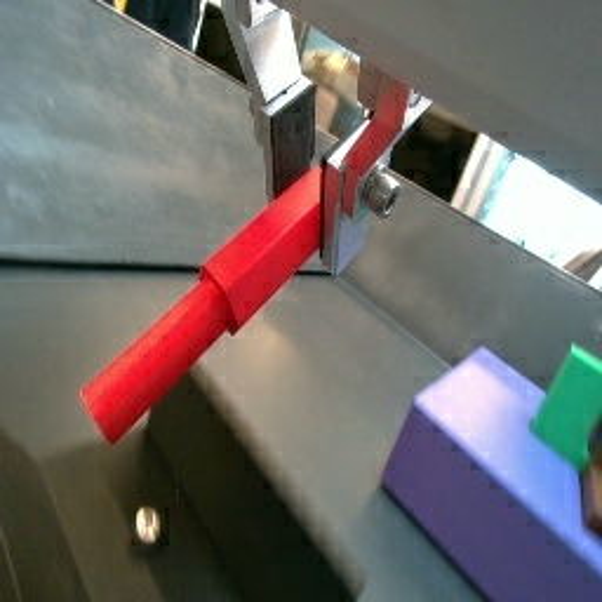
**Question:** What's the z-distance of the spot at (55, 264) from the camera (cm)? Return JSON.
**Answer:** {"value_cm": 28}

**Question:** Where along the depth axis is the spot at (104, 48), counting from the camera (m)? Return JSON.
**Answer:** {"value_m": 0.35}

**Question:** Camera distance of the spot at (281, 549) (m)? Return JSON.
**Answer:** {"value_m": 0.14}

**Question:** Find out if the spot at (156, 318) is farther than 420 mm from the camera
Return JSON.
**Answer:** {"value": false}

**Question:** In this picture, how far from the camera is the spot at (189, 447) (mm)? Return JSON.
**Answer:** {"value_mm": 169}

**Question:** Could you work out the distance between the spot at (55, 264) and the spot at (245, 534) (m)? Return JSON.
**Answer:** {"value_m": 0.23}

